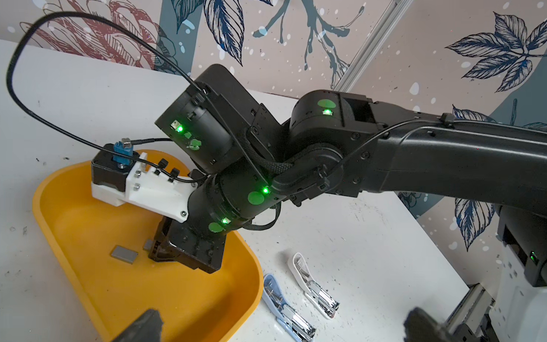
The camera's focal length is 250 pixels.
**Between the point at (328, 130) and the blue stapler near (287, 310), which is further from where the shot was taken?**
the blue stapler near (287, 310)

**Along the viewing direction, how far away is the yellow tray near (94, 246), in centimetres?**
30.1 centimetres

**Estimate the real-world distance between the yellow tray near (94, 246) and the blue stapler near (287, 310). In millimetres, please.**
256 millimetres

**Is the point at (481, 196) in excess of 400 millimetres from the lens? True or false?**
false

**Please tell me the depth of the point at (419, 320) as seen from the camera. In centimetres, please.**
8.2 centimetres

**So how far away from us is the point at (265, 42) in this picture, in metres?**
0.709 metres

